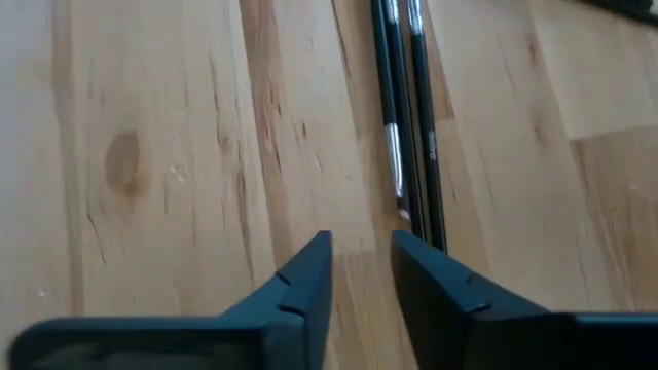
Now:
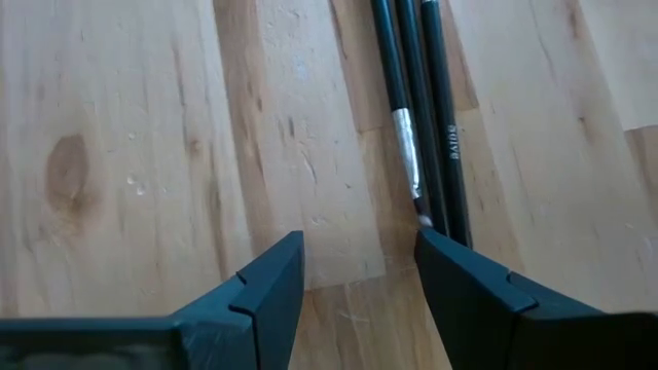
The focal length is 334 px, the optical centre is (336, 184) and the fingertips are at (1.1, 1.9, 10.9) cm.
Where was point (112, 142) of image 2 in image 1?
[159, 138]
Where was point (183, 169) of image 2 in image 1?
[216, 160]
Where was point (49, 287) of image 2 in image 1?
[108, 252]
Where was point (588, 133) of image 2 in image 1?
[541, 141]
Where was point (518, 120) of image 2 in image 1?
[486, 129]
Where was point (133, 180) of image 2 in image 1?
[176, 169]
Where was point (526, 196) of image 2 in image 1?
[490, 191]
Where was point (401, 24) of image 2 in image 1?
[391, 52]
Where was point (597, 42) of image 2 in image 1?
[551, 68]
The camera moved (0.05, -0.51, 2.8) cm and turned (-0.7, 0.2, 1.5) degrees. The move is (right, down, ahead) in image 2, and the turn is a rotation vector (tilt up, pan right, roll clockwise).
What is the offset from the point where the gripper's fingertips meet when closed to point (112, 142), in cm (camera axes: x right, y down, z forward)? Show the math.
Same point in image 1: (159, 138)
Lens distortion: small
Without the rotation = (159, 138) rotated by (0.7, -0.2, -1.5) degrees = (156, 138)
Disparity in x = 156 - 112 = 44 px
Pixels from centre = 156 - 336 = -180 px
Depth = (focal length * move right - pixels from centre * move ahead) / disparity = (334 * 0.05 - (-180) * 2.8) / 44 = (16.7 - (-504)) / 44 = 520.7 / 44 = 11.8 cm
Right of the camera = (x - centre x) * depth / focal length = (112 - 336) * 11.8 / 334 = -7.9 cm
Down from the camera = (y - centre y) * depth / focal length = (142 - 184) * 11.8 / 334 = -1.5 cm
From the fingertips = (right, down, depth) - fingertips = (-7.9, -1.5, 11.8) - (1.1, 1.9, 10.9) = (-9.0, -3.4, 0.9) cm
Would the fingertips close on that exact spot? no
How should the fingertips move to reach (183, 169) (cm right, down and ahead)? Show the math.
Same point in image 1: (216, 160)
Lens distortion: small
Without the rotation = (216, 160) rotated by (0.7, -0.2, -1.5) degrees = (214, 159)
Disparity in x = 214 - 183 = 31 px
Pixels from centre = 214 - 336 = -122 px
Depth = (focal length * move right - pixels from centre * move ahead) / disparity = (334 * 0.05 - (-122) * 2.8) / 31 = (16.7 - (-341.6)) / 31 = 358.3 / 31 = 11.6 cm
Right of the camera = (x - centre x) * depth / focal length = (183 - 336) * 11.6 / 334 = -5.3 cm
Down from the camera = (y - centre y) * depth / focal length = (169 - 184) * 11.6 / 334 = -0.5 cm
From the fingertips = (right, down, depth) - fingertips = (-5.3, -0.5, 11.6) - (1.1, 1.9, 10.9) = (-6.4, -2.4, 0.7) cm
Would the fingertips close on that exact spot? no
